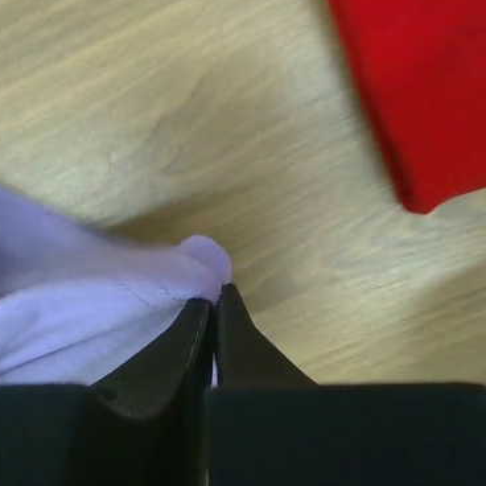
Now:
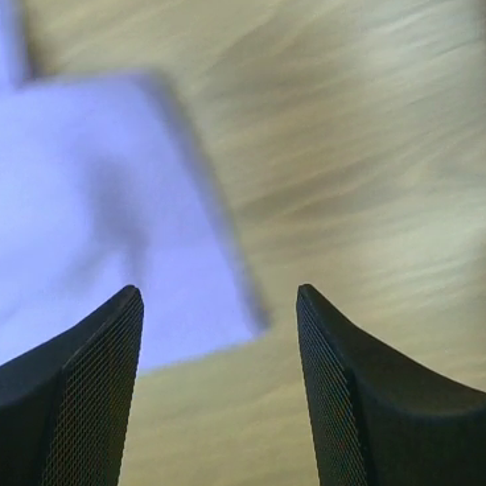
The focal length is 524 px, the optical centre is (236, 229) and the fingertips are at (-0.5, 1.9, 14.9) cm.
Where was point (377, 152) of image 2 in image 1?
[269, 253]
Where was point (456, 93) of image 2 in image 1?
[335, 188]
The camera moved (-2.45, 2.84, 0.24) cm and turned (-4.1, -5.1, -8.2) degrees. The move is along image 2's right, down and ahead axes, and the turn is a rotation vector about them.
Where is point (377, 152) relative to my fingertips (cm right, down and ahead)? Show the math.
In image 1: (269, 253)
Lens distortion: small
Corrected for the turn = (269, 253) rotated by (4.1, 5.1, 8.2) degrees = (315, 223)
Shift in y = 223 - 152 = 71 px
Pixels from centre = 223 - 229 = -6 px
Depth = (focal length * move down - pixels from centre * move ahead) / shift = (524 * 2.84 - (-6) * 0.24) / 71 = (1488.16 - (-1.44)) / 71 = 1489.6 / 71 = 21.0 cm
Right of the camera = (x - centre x) * depth / focal length = (377 - 236) * 21.0 / 524 = 5.7 cm
Down from the camera = (y - centre y) * depth / focal length = (152 - 229) * 21.0 / 524 = -3.1 cm
Offset = (right, down, depth) - fingertips = (5.7, -3.1, 21.0) - (-0.5, 1.9, 14.9) = (6.2, -5.0, 6.1) cm
Would the fingertips close on that exact spot? no
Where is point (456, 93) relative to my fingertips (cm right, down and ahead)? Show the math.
In image 1: (335, 188)
Lens distortion: small
Corrected for the turn = (335, 188) rotated by (4.1, 5.1, 8.2) degrees = (393, 167)
Shift in y = 167 - 93 = 74 px
Pixels from centre = 167 - 229 = -62 px
Depth = (focal length * move down - pixels from centre * move ahead) / shift = (524 * 2.84 - (-62) * 0.24) / 74 = (1488.16 - (-14.88)) / 74 = 1503.04 / 74 = 20.3 cm
Right of the camera = (x - centre x) * depth / focal length = (456 - 236) * 20.3 / 524 = 8.5 cm
Down from the camera = (y - centre y) * depth / focal length = (93 - 229) * 20.3 / 524 = -5.3 cm
Offset = (right, down, depth) - fingertips = (8.5, -5.3, 20.3) - (-0.5, 1.9, 14.9) = (9.0, -7.2, 5.4) cm
Would the fingertips close on that exact spot? no
